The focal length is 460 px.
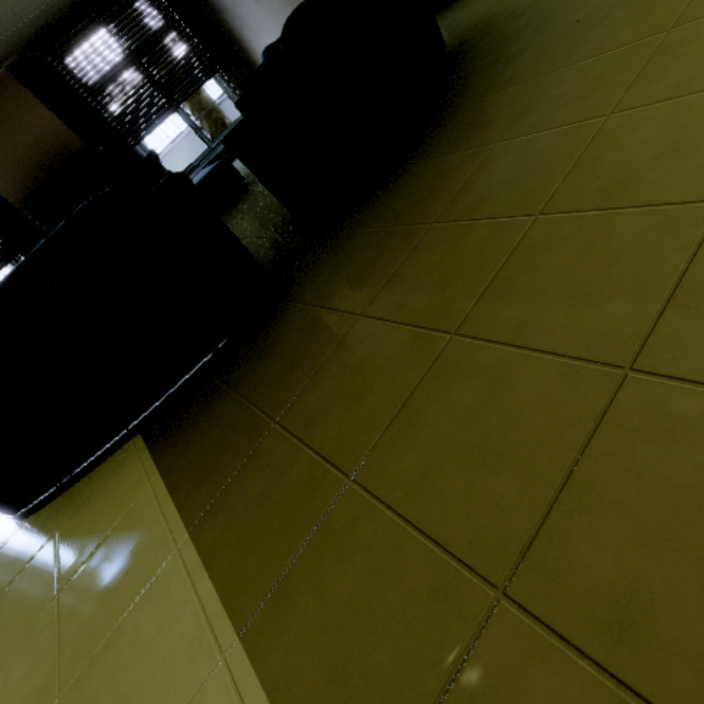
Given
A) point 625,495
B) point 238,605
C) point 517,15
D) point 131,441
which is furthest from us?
point 517,15

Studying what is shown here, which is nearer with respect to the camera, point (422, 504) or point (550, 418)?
point (550, 418)

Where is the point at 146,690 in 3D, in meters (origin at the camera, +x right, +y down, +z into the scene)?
(-0.52, 0.86, 1.21)

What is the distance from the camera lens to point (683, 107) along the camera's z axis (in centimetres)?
133

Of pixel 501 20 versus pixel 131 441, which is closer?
pixel 131 441

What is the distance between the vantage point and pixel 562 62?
208cm

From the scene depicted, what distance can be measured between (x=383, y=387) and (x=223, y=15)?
27.5 ft

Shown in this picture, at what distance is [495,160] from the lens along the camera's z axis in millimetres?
1865

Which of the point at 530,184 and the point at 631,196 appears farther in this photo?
the point at 530,184

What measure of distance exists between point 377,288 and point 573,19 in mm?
1910

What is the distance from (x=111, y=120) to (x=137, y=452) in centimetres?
673

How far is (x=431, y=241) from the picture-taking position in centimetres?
177

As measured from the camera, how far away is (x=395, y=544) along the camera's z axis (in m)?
1.01

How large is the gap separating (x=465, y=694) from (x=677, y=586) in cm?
37

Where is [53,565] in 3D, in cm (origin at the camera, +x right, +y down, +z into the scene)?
(-127, 91, 203)

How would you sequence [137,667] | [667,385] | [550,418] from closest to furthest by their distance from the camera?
[667,385], [550,418], [137,667]

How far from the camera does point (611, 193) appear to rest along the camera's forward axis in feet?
4.23

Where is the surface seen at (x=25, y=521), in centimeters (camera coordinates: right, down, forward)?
(-179, 93, 262)

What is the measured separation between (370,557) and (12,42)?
7.80 m

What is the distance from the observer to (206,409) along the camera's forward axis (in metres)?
2.08

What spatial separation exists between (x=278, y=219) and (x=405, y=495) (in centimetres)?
281

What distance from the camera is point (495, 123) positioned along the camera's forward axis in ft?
6.91

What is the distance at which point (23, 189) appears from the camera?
21.5 ft
